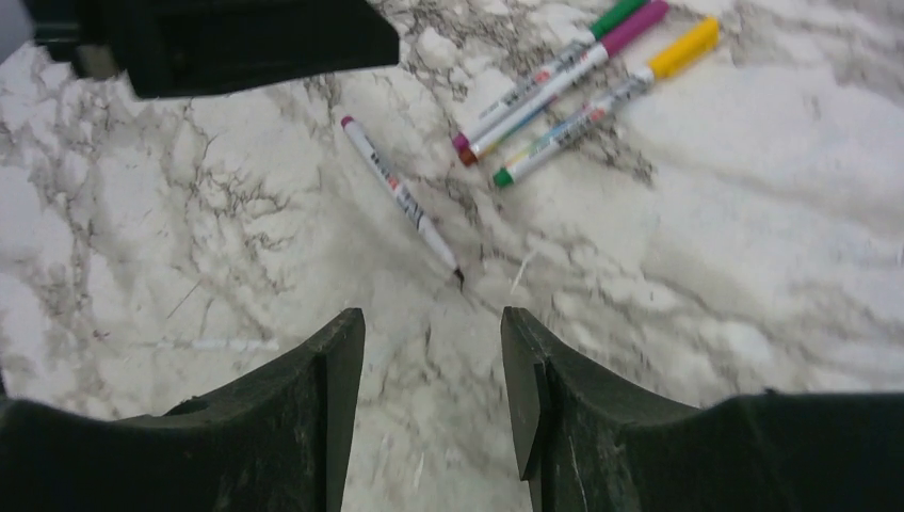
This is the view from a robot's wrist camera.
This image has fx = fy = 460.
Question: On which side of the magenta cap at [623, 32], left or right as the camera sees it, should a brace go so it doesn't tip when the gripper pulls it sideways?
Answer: left

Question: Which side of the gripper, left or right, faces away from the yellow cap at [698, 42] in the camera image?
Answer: left

